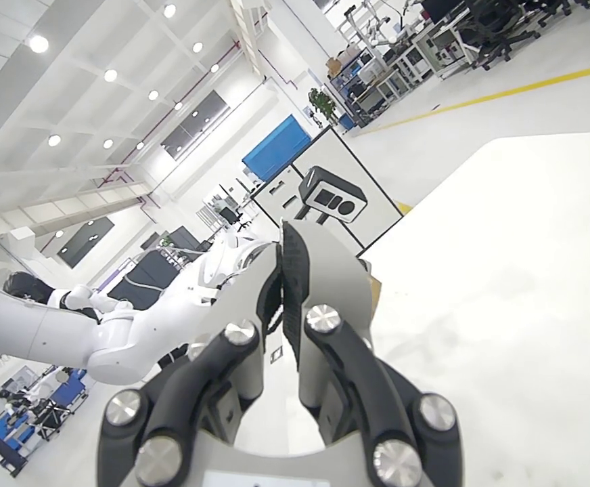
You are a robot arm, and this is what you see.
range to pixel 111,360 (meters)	0.525
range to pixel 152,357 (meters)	0.548
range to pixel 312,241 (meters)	0.122
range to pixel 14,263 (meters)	5.225
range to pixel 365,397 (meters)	0.080
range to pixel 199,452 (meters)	0.068
